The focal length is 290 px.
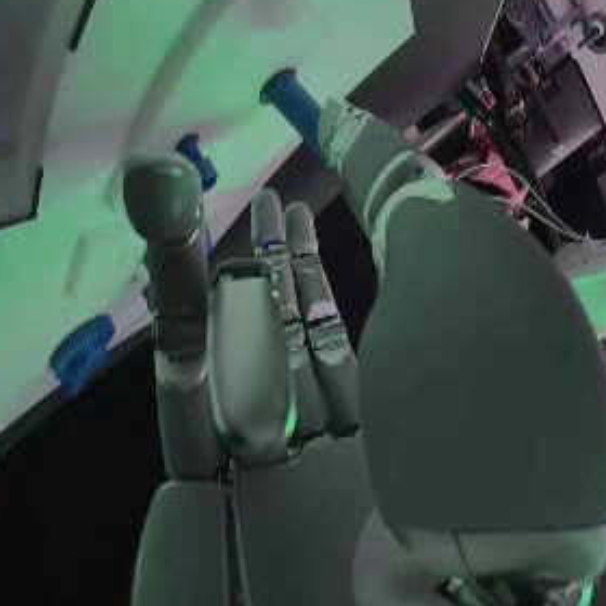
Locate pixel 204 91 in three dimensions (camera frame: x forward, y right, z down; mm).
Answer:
(108, -45, -68)

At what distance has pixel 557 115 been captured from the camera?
83.3 centimetres

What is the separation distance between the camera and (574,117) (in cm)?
79.6

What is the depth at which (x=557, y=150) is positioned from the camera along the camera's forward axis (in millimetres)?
886

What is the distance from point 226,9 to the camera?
0.268 ft

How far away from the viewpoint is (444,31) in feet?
0.665

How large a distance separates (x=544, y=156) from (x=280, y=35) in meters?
1.406

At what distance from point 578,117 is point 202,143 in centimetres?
154.2

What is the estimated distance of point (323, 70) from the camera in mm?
157

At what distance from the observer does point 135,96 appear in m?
0.086

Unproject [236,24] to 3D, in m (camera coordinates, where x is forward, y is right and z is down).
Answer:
(0.090, -0.030, -0.081)

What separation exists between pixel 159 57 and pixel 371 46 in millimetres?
148

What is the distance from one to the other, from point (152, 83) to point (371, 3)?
118 millimetres

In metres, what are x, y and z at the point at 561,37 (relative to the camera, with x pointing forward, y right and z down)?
(0.645, 0.999, -0.873)

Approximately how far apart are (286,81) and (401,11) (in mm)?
97

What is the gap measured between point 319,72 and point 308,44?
0.106 ft

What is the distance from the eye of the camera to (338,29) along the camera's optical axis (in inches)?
5.06

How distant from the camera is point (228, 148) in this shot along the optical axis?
0.537ft
